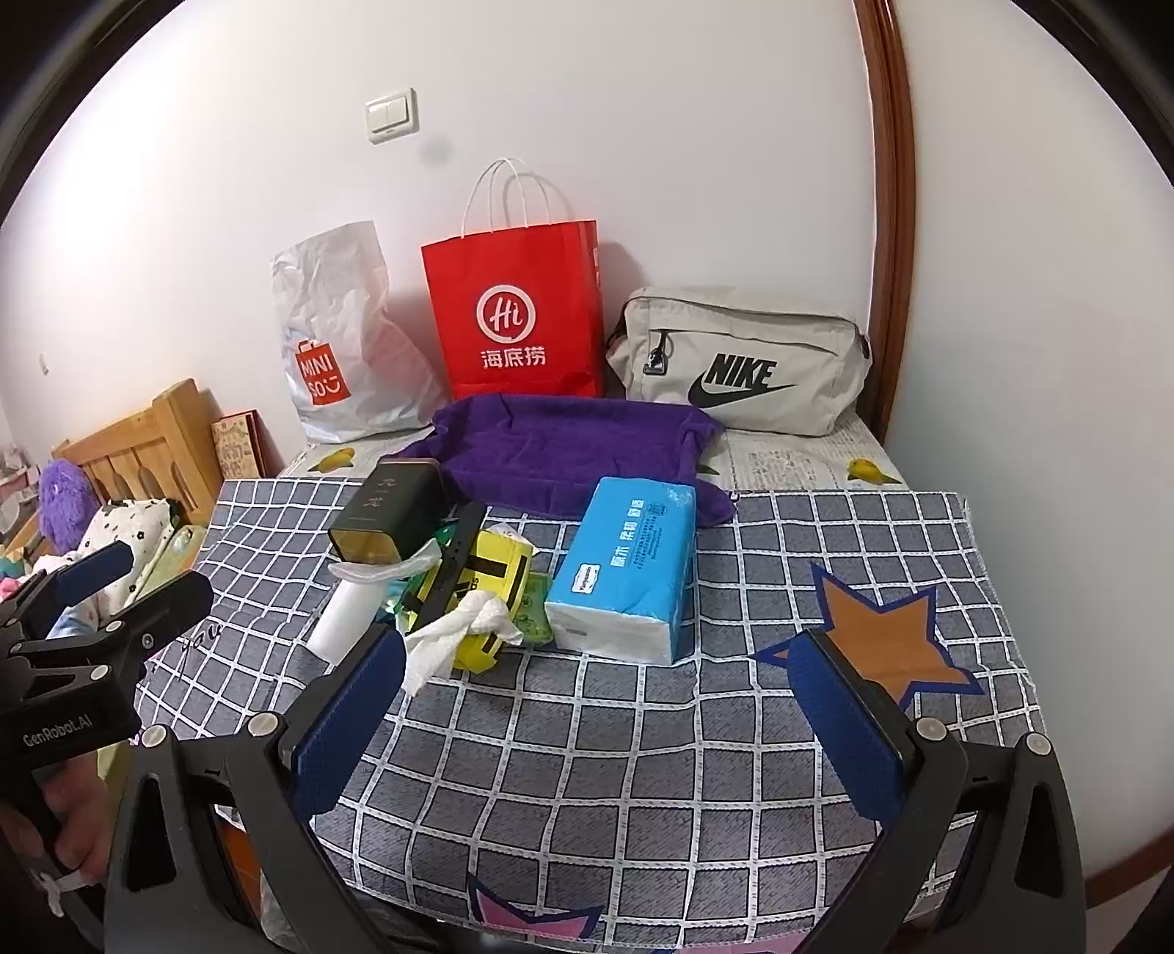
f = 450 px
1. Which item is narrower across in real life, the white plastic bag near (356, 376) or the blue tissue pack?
the blue tissue pack
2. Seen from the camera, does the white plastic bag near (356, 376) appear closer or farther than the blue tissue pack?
farther
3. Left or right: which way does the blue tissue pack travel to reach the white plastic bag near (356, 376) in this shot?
left
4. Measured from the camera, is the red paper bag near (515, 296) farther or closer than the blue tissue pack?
farther
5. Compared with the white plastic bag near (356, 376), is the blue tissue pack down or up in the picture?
down
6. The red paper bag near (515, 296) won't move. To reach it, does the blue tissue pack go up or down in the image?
up
